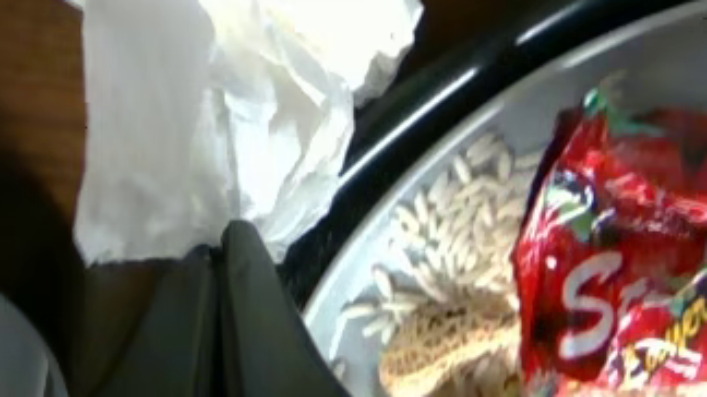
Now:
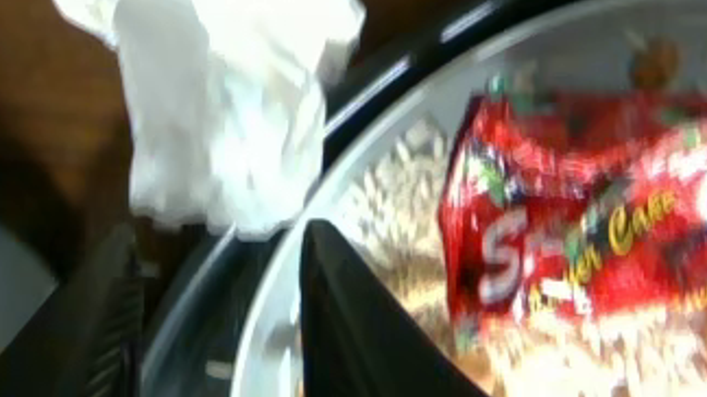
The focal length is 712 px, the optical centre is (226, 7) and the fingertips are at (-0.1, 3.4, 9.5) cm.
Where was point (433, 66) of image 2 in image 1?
[510, 77]
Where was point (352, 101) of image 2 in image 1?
[404, 118]
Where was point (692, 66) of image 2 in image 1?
out of view
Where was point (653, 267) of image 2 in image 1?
out of view
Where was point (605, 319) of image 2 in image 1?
out of view
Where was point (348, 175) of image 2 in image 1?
[401, 199]
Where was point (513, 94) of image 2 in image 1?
[611, 112]
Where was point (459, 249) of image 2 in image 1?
[535, 294]
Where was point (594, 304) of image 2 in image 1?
[701, 364]
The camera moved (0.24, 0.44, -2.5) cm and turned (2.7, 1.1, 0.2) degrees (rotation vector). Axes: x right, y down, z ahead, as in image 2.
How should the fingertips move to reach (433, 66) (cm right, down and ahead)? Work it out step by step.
Match in image 1: (510, 77)
Lens distortion: small
Corrected for the turn = (510, 77) rotated by (-2.7, -1.1, -0.2) degrees = (496, 109)
Disparity in x = 496 - 433 = 63 px
Pixels from centre = 496 - 226 = 270 px
Depth = (focal length * move right - pixels from centre * move ahead) / disparity = (712 * 0.24 - 270 * (-2.5)) / 63 = (170.88 - (-675)) / 63 = 845.88 / 63 = 13.4 cm
Right of the camera = (x - centre x) * depth / focal length = (433 - 226) * 13.4 / 712 = 3.9 cm
Down from the camera = (y - centre y) * depth / focal length = (66 - 7) * 13.4 / 712 = 1.1 cm
Offset = (right, down, depth) - fingertips = (3.9, 1.1, 13.4) - (-0.1, 3.4, 9.5) = (4.0, -2.3, 3.9) cm
Between the fingers? no
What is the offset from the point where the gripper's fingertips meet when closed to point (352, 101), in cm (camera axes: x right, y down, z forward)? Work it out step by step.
Match in image 1: (404, 118)
Lens distortion: small
Corrected for the turn = (404, 118) rotated by (-2.7, -1.1, -0.2) degrees = (391, 151)
Disparity in y = 151 - 101 = 50 px
Pixels from centre = 151 - 7 = 144 px
Depth = (focal length * move down - pixels from centre * move ahead) / disparity = (712 * 0.44 - 144 * (-2.5)) / 50 = (313.28 - (-360)) / 50 = 673.28 / 50 = 13.5 cm
Right of the camera = (x - centre x) * depth / focal length = (352 - 226) * 13.5 / 712 = 2.4 cm
Down from the camera = (y - centre y) * depth / focal length = (101 - 7) * 13.5 / 712 = 1.8 cm
Offset = (right, down, depth) - fingertips = (2.4, 1.8, 13.5) - (-0.1, 3.4, 9.5) = (2.5, -1.6, 4.0) cm
Between the fingers? no
